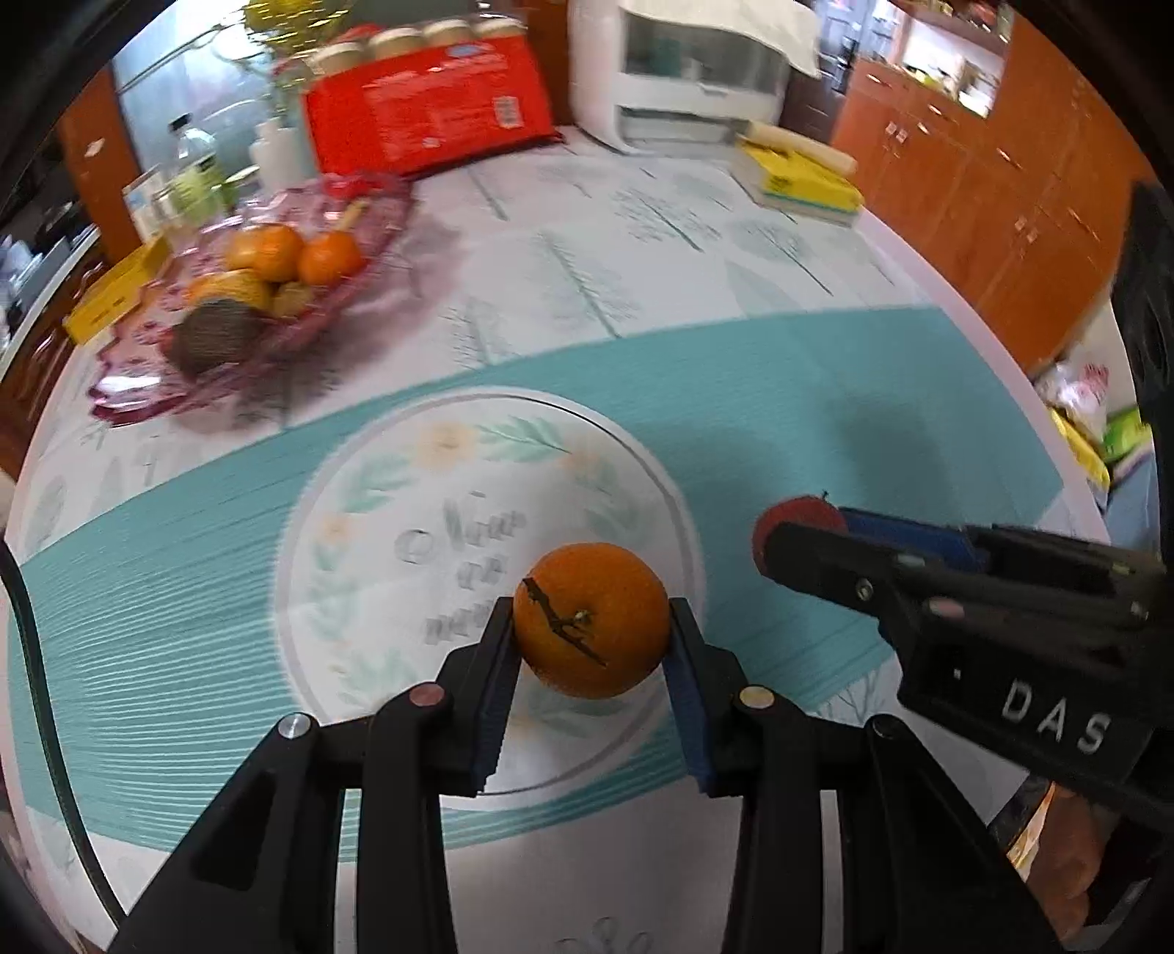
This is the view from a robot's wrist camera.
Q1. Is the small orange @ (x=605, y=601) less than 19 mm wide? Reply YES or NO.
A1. NO.

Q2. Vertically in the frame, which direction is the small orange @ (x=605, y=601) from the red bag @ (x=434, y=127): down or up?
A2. Down.

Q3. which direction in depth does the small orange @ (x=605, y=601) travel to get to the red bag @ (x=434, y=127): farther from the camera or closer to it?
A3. Farther.

